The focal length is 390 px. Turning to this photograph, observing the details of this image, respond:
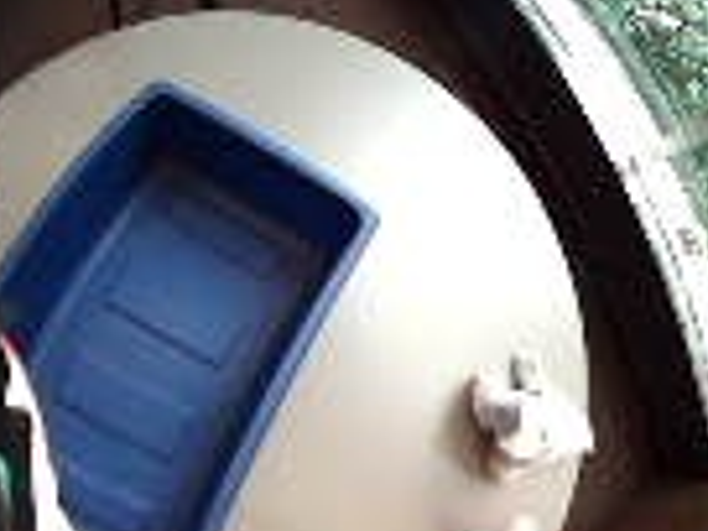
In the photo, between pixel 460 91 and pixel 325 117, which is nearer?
pixel 325 117

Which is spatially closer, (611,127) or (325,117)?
(325,117)

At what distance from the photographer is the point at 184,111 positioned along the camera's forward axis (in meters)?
0.34

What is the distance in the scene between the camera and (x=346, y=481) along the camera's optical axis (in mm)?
347

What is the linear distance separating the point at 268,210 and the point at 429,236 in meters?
0.19

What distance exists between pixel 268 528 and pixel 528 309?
40.6 centimetres

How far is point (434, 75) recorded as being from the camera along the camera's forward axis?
1261mm

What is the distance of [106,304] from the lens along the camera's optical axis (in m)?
0.34

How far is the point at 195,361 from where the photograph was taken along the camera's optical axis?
13.45 inches

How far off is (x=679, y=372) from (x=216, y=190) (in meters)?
1.22

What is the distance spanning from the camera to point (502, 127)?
1.26m

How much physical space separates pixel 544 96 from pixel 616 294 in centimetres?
64.9

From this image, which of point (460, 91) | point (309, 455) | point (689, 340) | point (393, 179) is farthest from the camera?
point (460, 91)

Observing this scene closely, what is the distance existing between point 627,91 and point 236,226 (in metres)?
1.31

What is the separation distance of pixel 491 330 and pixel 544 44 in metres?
0.98

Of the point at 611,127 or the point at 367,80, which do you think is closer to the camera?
the point at 367,80

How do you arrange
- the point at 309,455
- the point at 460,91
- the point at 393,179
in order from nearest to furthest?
1. the point at 309,455
2. the point at 393,179
3. the point at 460,91

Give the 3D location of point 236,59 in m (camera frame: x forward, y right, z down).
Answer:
(0.484, -0.151, -0.262)

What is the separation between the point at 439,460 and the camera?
379mm

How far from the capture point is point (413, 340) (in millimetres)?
422

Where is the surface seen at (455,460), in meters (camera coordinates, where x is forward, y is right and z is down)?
(0.383, 0.108, 0.212)

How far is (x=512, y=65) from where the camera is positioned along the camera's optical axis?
1168 millimetres

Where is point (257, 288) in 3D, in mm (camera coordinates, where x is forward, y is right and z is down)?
(380, -92, 20)
